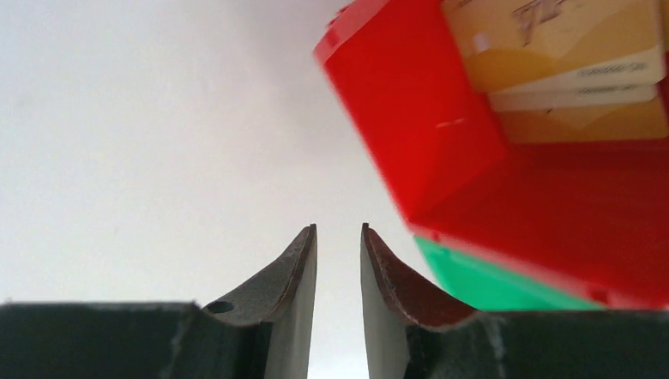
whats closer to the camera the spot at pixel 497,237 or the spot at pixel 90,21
spot at pixel 497,237
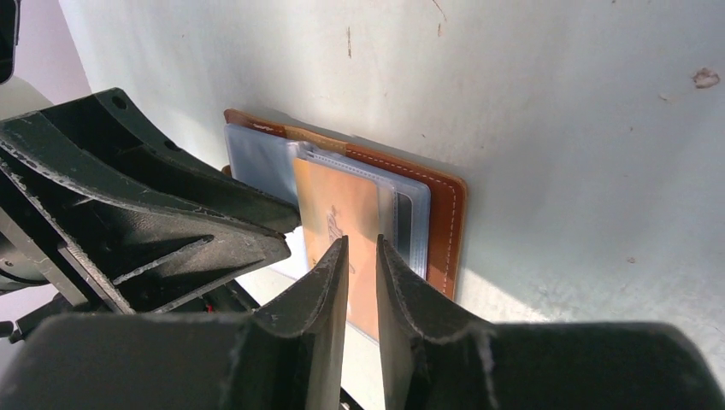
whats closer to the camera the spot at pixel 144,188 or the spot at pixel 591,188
spot at pixel 591,188
